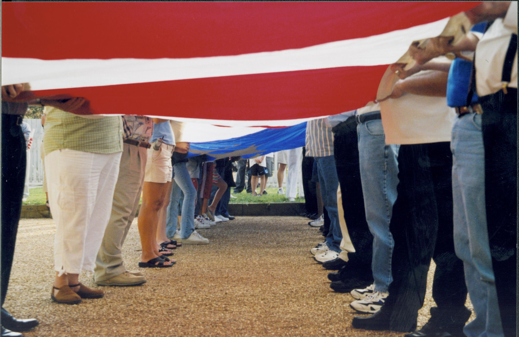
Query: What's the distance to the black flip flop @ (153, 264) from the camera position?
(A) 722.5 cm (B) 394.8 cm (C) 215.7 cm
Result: B
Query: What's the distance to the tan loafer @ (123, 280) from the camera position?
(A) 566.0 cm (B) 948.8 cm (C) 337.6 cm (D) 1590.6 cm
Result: C
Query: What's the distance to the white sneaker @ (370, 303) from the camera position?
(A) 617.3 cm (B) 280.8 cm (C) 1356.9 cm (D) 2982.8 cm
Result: B
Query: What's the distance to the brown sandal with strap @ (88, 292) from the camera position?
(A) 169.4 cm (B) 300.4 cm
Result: B
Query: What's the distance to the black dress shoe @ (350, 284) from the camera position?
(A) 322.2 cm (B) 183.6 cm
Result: A
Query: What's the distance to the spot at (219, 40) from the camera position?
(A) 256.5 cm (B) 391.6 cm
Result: A
